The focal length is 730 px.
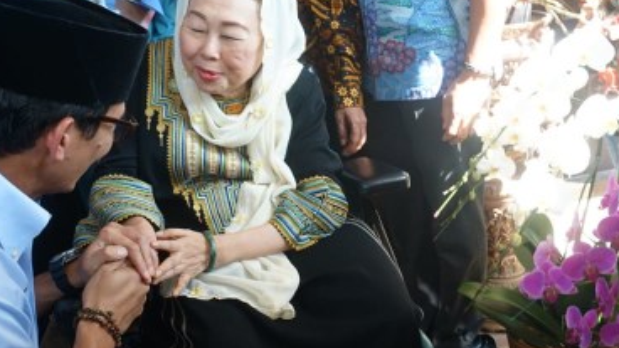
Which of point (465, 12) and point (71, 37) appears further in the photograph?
point (465, 12)

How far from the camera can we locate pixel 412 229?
2.09m

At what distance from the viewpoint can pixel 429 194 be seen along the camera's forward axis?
2.00 metres

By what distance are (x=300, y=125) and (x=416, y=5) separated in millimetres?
419

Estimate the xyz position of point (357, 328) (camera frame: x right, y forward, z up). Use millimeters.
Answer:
(98, 1512, -317)

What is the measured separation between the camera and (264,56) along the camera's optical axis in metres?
1.67

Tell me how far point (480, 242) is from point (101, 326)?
3.67 feet

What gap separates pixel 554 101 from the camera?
1.34 metres

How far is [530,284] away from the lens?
4.14ft

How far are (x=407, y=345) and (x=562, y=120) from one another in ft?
1.81

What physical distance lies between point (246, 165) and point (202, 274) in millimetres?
291

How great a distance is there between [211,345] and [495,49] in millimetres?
958

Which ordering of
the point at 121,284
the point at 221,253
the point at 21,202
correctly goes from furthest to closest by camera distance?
1. the point at 221,253
2. the point at 121,284
3. the point at 21,202

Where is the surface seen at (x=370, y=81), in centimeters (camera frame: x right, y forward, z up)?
(17, 198, 25)

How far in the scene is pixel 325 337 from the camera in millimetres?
1497

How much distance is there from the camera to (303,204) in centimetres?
169

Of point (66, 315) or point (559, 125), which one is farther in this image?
point (66, 315)

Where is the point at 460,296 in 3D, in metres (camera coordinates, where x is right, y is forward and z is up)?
(0.42, 2.05, -0.34)

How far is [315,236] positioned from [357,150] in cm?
36

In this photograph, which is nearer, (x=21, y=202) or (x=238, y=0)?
(x=21, y=202)

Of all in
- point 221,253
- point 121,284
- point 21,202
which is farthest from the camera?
point 221,253

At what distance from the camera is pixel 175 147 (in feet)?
5.51

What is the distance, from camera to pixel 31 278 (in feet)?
4.11
